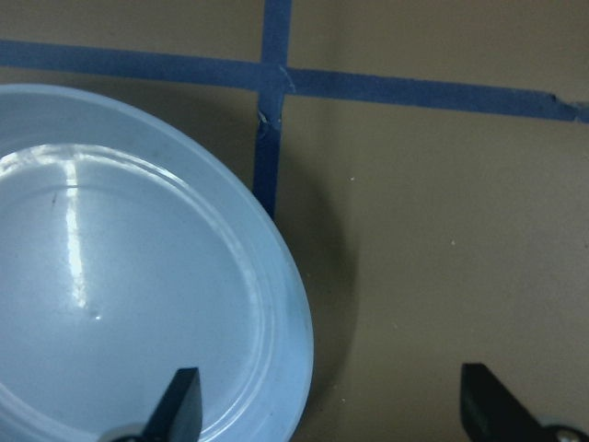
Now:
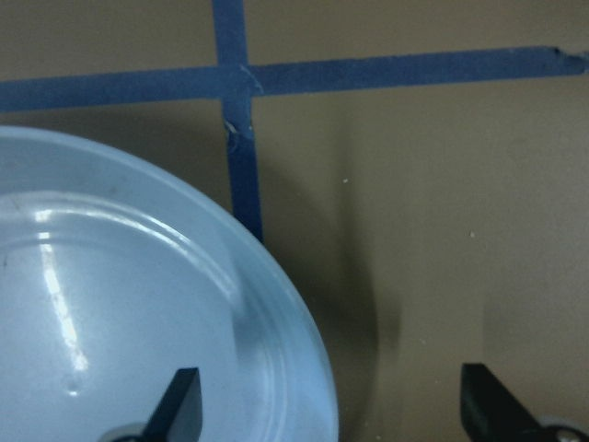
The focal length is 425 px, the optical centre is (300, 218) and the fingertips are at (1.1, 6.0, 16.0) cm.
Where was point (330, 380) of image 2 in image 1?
[310, 344]
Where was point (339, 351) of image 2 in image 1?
[322, 321]
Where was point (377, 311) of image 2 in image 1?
[360, 294]
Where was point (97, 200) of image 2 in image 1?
[140, 160]
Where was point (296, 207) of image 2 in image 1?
[306, 194]
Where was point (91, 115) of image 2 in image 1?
[146, 88]
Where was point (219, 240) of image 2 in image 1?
[238, 212]
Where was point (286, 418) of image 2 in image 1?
[268, 370]
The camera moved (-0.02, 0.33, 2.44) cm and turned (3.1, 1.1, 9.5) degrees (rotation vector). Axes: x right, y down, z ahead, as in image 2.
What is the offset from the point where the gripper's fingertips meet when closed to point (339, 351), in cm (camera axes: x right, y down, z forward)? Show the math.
Match in image 1: (322, 321)
Lens distortion: small
Without the rotation = (322, 321) rotated by (-3.1, -1.1, -9.5) degrees = (333, 341)
Disparity in y = 341 - 351 = -10 px
Pixels from centre = 341 - 218 = 123 px
Depth = (focal length * move down - pixels from centre * move ahead) / disparity = (425 * 0.33 - 123 * 2.44) / (-10) = (140.25 - 300.12) / (-10) = -159.87 / (-10) = 16.0 cm
Right of the camera = (x - centre x) * depth / focal length = (339 - 300) * 16.0 / 425 = 1.5 cm
Down from the camera = (y - centre y) * depth / focal length = (351 - 218) * 16.0 / 425 = 5.0 cm
From the fingertips = (right, down, depth) - fingertips = (1.5, 5.0, 16.0) - (1.1, 6.0, 16.0) = (0.4, -1.0, 0.0) cm
Would the fingertips close on that exact spot? yes
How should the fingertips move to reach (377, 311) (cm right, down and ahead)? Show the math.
Match in image 1: (360, 294)
Lens distortion: small, but the parallax is too slight for a reliable depth
Estimated depth ~ 15.8 cm
Right of the camera = (x - centre x) * depth / focal length = (377 - 300) * 15.8 / 425 = 2.9 cm
Down from the camera = (y - centre y) * depth / focal length = (311 - 218) * 15.8 / 425 = 3.5 cm
From the fingertips = (right, down, depth) - fingertips = (2.9, 3.5, 15.8) - (1.1, 6.0, 16.0) = (1.8, -2.5, -0.2) cm
Would the fingertips close on that exact spot? no
